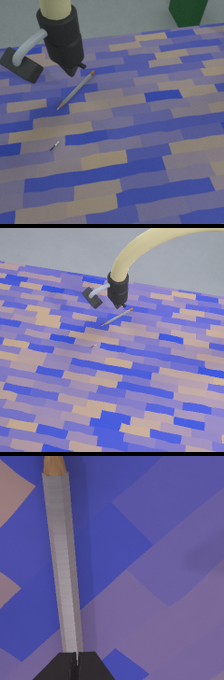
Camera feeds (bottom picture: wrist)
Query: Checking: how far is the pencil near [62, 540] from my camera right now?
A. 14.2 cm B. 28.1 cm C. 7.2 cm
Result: A
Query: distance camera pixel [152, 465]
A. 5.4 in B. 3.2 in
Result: A
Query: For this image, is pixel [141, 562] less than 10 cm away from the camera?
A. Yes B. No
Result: B
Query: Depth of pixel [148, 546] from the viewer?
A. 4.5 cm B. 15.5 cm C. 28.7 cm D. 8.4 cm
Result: B
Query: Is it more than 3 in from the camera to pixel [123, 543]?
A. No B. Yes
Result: B
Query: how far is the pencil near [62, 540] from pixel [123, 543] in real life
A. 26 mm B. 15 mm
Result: A
